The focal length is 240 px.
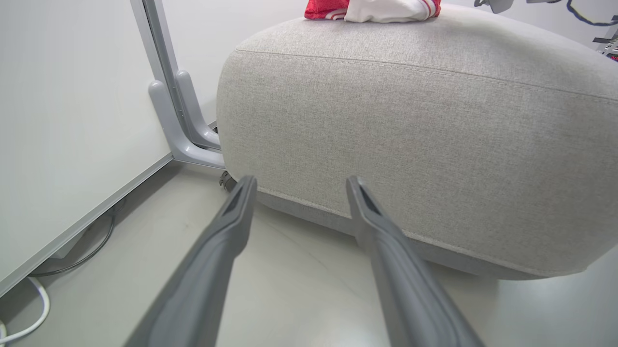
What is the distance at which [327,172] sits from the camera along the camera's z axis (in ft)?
1.043

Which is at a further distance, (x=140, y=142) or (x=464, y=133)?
(x=140, y=142)

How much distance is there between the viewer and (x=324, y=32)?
0.980ft

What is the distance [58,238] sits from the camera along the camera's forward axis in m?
0.361

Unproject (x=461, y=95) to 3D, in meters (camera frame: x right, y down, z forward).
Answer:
(0.149, -0.069, 0.225)

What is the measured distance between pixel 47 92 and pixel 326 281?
50.3cm

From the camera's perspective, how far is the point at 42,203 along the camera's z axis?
13.09 inches

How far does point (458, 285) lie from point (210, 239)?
451mm

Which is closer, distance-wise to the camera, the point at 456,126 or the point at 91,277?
the point at 456,126

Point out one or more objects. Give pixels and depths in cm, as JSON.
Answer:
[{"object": "grey metal frame leg", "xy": [178, 106], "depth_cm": 54.9}]

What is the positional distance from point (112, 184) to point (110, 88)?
0.175 m

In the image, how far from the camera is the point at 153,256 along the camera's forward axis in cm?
42.7

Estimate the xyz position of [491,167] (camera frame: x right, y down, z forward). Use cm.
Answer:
(18.5, 0.2, 23.3)

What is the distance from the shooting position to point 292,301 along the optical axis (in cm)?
37.0

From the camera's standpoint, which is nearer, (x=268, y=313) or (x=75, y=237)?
(x=268, y=313)

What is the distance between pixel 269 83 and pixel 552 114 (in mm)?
290

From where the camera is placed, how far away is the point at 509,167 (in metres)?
0.226

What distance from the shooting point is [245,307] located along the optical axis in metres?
0.361
